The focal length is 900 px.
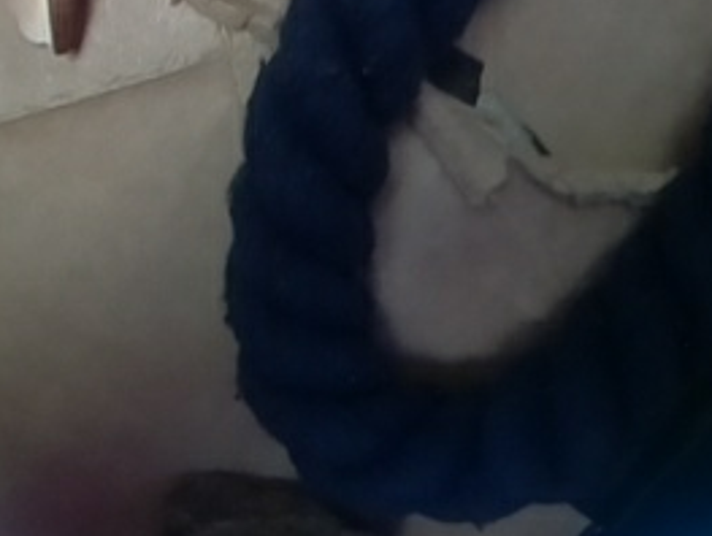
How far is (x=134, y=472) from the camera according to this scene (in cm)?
12.6

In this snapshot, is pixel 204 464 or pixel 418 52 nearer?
pixel 418 52

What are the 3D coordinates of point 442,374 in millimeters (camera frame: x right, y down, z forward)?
(12, 15, 126)

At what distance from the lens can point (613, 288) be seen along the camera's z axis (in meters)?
0.11

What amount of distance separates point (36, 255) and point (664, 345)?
0.08m

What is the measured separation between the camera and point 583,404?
0.11 m

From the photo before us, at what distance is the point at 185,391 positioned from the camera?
12.4 cm

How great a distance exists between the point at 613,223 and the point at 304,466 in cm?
5.2

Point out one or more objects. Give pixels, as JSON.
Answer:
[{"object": "dark blue rope ring", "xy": [318, 169]}]

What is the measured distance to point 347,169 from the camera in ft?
0.34

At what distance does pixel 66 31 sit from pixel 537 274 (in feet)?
0.22

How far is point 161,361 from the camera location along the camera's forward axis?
122 millimetres

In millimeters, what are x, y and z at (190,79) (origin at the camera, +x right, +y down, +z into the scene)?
(-21, -24, 112)

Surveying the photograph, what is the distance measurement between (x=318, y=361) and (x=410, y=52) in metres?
0.04

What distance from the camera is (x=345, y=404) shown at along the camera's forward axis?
10.9 cm

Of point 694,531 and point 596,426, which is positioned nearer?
point 596,426

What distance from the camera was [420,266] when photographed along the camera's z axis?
4.77 inches
